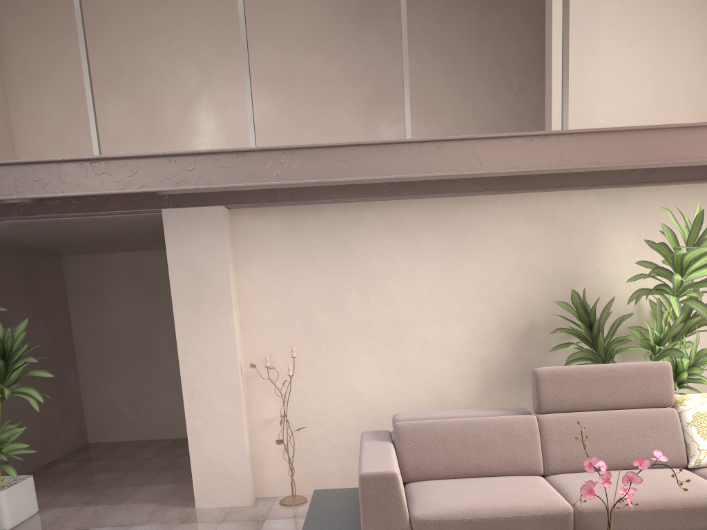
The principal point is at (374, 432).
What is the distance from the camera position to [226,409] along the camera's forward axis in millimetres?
4297

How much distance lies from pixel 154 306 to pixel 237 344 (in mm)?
2942

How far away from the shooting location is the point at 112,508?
4.53 m

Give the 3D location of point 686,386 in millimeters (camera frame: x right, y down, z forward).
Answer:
(1963, -286, 3939)

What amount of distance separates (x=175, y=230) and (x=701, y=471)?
3478mm

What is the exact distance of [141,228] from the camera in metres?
4.89

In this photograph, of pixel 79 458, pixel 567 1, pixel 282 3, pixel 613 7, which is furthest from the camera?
pixel 79 458

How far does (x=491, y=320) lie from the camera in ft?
14.3

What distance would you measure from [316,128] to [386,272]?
2365 mm

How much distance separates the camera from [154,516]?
431cm

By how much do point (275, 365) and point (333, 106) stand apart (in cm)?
288

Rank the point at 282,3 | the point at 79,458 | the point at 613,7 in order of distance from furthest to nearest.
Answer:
the point at 79,458, the point at 282,3, the point at 613,7

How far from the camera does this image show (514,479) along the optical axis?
3.33 metres

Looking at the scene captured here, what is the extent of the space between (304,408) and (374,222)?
1.37 meters

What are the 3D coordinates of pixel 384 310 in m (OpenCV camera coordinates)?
(0.07, -0.84, 4.35)

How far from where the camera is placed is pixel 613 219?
4.23 m

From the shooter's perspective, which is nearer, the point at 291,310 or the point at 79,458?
the point at 291,310

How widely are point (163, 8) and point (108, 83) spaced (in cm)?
82

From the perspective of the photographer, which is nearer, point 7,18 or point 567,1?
point 567,1

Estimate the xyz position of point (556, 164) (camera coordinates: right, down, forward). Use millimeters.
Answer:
(1014, -1496, 3499)

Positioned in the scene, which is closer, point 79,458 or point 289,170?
point 289,170

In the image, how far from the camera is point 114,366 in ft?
22.4

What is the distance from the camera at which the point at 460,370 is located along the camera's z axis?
14.5 ft
